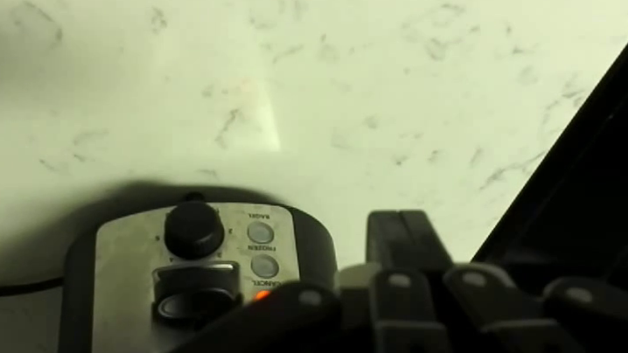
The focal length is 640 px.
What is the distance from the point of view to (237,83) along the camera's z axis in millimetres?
297

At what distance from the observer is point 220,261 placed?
30.7 centimetres

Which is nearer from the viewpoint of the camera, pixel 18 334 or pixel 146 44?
pixel 146 44

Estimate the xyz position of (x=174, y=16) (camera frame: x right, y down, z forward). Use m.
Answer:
(-0.058, -0.066, 0.265)

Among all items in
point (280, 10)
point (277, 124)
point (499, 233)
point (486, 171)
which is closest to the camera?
point (280, 10)

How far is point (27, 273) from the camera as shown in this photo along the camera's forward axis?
1.245 ft

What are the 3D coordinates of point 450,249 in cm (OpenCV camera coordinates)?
(9.1, 4.9, 43.2)

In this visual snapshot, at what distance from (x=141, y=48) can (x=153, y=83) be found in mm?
19

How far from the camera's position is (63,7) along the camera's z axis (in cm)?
25.4

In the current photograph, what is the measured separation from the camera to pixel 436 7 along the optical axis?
0.28m

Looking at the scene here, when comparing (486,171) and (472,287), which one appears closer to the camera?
(472,287)

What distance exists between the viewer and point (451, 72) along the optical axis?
314 millimetres

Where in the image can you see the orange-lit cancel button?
(262, 294)

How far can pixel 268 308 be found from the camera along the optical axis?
0.390ft

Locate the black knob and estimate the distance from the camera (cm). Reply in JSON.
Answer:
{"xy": [193, 231], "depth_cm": 30.3}

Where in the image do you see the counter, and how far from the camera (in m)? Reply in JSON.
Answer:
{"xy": [353, 66], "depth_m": 0.301}

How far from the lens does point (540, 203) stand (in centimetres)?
40.9

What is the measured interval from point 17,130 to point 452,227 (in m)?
0.26

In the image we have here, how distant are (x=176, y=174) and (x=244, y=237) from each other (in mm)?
52

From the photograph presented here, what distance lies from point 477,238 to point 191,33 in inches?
9.64
